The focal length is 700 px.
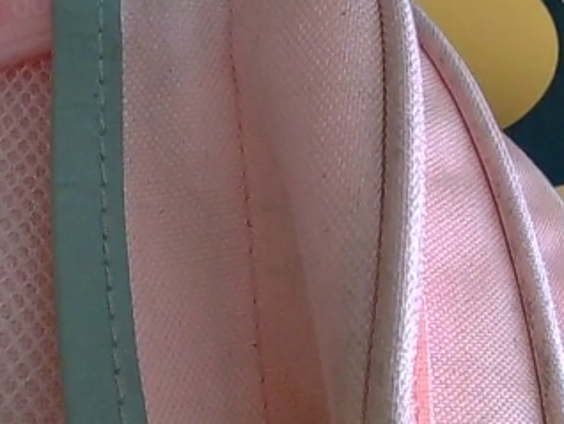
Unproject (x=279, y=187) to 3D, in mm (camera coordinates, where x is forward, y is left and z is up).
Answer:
(96, 0, 3)

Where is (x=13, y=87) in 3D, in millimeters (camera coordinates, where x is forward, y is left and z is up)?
(104, 38, 17)

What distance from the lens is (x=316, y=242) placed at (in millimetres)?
86

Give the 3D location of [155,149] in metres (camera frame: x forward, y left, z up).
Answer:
(0.099, 0.017, 0.008)

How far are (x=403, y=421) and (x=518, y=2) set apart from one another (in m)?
0.658

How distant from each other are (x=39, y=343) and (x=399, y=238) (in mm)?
48

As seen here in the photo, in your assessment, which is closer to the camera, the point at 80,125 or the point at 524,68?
the point at 80,125

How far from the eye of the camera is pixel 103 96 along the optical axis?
3.96 inches

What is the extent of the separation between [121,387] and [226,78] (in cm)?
4.6

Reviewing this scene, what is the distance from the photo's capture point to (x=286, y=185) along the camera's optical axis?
9.4 cm

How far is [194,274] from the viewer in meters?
0.095

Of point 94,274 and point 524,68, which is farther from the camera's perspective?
point 524,68

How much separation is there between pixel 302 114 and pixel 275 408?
38 millimetres

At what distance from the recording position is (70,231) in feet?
0.308

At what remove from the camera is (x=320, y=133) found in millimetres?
90

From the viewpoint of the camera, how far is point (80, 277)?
0.302 feet

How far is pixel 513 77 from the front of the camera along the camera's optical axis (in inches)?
26.47

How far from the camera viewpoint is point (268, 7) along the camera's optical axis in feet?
0.337

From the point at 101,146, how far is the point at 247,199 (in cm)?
2.1

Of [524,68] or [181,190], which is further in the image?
[524,68]
